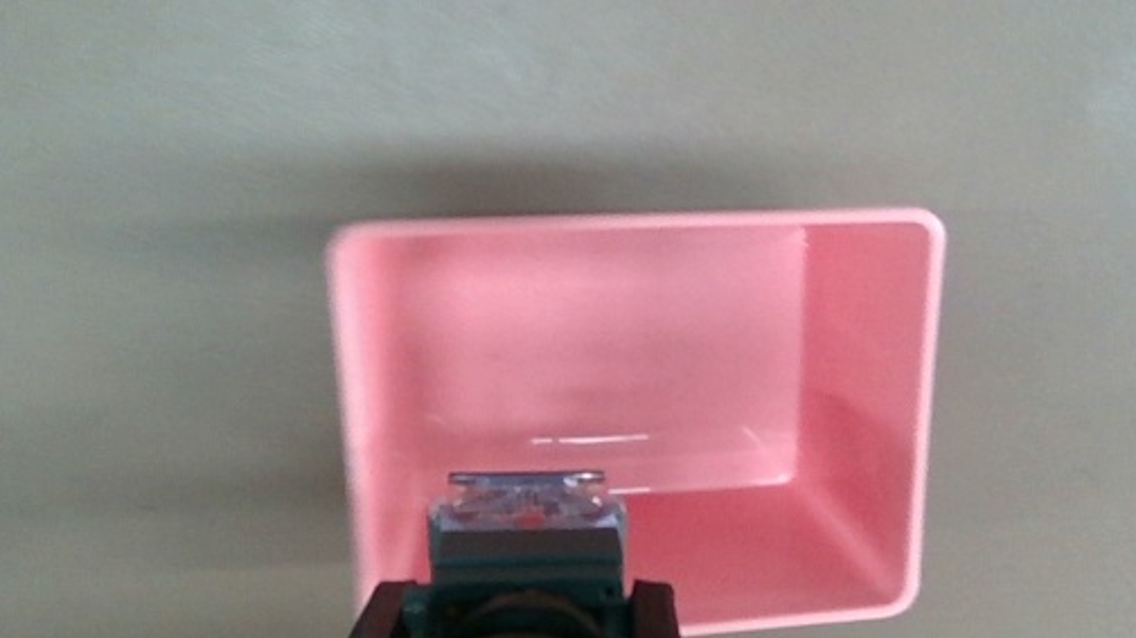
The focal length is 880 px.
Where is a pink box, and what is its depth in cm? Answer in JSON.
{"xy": [731, 361], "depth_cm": 28.5}
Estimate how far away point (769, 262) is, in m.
0.28
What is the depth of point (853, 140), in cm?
27.5
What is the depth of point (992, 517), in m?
0.31
